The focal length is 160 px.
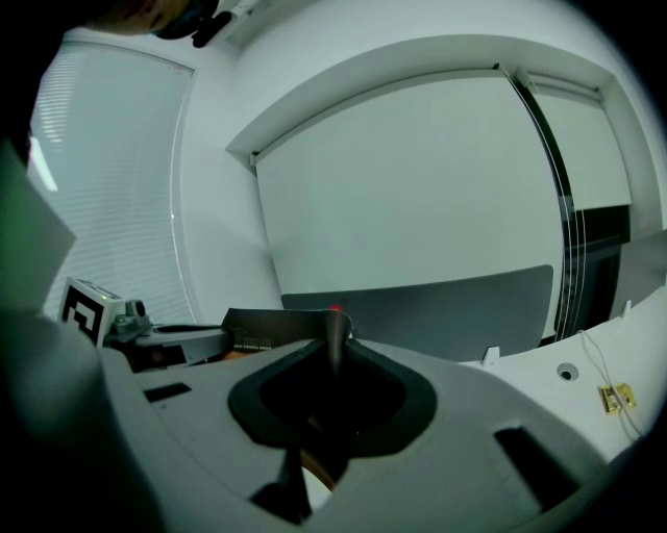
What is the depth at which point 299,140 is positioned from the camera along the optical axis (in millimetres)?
609

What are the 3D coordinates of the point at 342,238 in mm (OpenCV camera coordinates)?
(29, -91, 604)

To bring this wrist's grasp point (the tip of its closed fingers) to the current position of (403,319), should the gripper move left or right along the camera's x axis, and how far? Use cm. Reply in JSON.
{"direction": "right", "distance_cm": 18.3}

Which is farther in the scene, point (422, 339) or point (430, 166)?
point (430, 166)

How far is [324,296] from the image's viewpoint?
458 mm

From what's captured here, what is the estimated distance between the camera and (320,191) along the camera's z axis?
1.999ft

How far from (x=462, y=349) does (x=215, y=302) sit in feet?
2.82

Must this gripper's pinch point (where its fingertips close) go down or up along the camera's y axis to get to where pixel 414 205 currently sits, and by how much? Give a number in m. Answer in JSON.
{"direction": "up", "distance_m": 0.242}

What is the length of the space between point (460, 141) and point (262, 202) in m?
0.91

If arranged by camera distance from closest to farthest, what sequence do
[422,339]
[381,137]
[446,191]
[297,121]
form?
[422,339] < [446,191] < [381,137] < [297,121]

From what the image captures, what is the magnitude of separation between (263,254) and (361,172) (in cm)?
62.0

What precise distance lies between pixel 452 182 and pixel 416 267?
1.012 feet

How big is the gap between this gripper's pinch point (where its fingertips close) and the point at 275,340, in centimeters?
6.0

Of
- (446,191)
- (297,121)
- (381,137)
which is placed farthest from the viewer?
(297,121)

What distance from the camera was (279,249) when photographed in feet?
2.48

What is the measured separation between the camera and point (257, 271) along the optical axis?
0.75 m

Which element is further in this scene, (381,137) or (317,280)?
(317,280)

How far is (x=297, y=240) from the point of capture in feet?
2.29

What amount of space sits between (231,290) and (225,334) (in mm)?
578

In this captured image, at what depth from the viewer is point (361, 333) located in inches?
16.99

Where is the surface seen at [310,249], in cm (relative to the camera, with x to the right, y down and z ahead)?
(-10.9, -5.6, 67.7)

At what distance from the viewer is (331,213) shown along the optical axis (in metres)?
0.60

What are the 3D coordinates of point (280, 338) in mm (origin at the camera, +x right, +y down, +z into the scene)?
(-50, 71, 132)

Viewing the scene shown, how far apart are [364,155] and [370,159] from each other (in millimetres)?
31

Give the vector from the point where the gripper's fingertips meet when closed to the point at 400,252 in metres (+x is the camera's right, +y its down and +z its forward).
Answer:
(0.235, -0.087, 0.412)

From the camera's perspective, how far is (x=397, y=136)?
0.45 meters

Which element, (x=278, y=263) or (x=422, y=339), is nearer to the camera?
(x=422, y=339)
